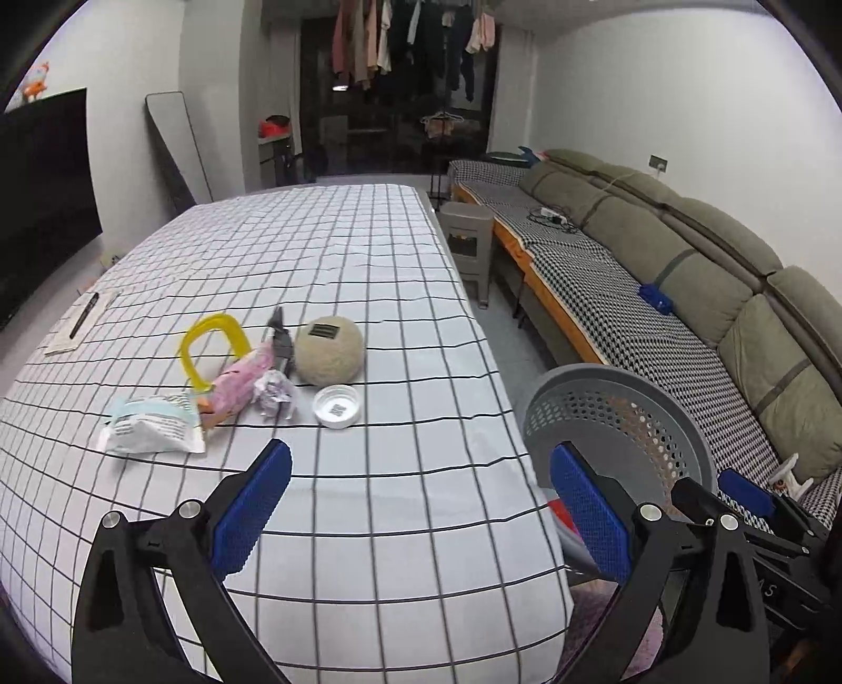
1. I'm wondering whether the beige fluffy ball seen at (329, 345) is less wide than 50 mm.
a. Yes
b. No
b
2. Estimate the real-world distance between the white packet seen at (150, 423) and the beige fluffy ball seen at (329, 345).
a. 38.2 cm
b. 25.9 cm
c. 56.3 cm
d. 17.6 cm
d
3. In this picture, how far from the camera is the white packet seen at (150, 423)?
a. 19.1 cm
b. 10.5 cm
a
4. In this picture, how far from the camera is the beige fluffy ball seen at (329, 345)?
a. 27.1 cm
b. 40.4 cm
a
